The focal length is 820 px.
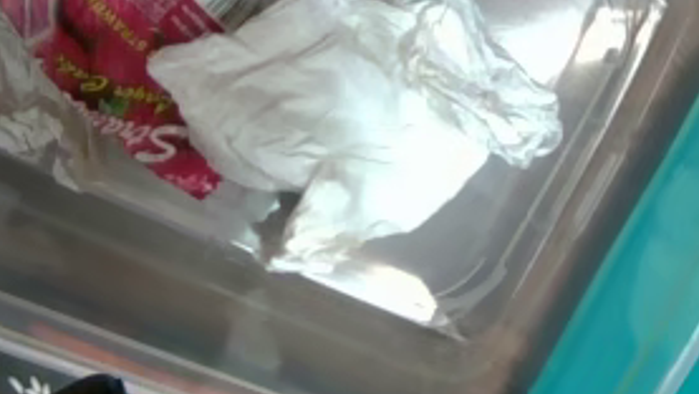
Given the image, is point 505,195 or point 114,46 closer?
point 114,46

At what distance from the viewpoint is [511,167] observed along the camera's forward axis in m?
0.315

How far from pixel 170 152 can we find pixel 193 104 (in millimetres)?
17

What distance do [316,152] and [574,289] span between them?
13.3 cm

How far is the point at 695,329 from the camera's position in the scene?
0.739ft

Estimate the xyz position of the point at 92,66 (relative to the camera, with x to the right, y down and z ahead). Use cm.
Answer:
(-7.6, -4.0, 26.8)

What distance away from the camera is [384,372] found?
333 mm

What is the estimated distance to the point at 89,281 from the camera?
31.0cm

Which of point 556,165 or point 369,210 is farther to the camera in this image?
point 556,165

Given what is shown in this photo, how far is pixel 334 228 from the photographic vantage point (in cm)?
27.2

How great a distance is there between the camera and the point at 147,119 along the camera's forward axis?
0.267m

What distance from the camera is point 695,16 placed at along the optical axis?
0.308 metres

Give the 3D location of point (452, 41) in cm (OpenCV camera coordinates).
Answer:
(3.5, -5.3, 27.7)

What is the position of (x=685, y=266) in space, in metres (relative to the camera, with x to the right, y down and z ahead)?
(0.133, 0.029, 0.310)

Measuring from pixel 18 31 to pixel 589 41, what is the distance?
0.193m

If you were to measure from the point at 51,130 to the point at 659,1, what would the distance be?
0.721ft

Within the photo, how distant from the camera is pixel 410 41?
10.69 inches

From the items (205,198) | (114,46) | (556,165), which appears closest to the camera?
(114,46)

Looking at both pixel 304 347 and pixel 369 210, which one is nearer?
pixel 369 210

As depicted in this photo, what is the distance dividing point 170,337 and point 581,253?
159mm

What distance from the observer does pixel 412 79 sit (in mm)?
271

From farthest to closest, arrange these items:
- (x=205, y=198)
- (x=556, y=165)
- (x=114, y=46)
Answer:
(x=556, y=165) → (x=205, y=198) → (x=114, y=46)

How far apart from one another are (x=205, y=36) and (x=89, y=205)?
0.074 meters
